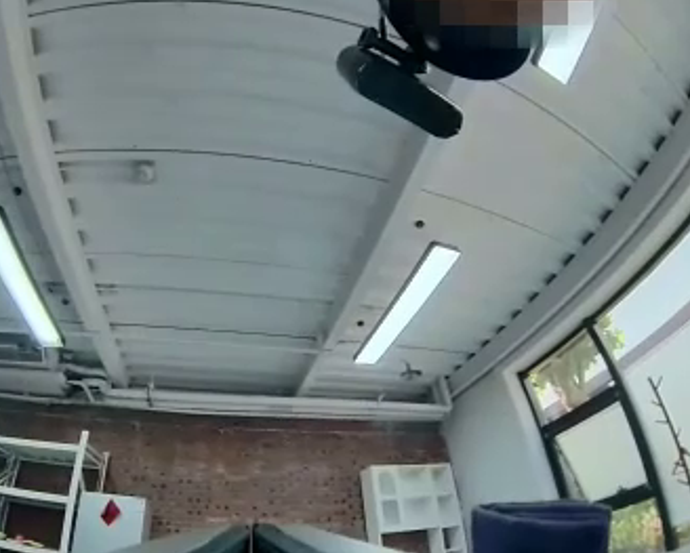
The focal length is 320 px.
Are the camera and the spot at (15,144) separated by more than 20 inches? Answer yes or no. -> yes
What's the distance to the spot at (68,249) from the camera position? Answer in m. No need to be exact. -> roughly 1.49 meters
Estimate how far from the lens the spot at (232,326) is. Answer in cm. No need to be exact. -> roughly 252 centimeters
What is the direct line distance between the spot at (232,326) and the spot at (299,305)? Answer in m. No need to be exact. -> roughly 0.60 meters
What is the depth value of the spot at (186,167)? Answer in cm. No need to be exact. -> roughly 161 centimeters
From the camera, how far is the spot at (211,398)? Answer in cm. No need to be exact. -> roughly 268 centimeters
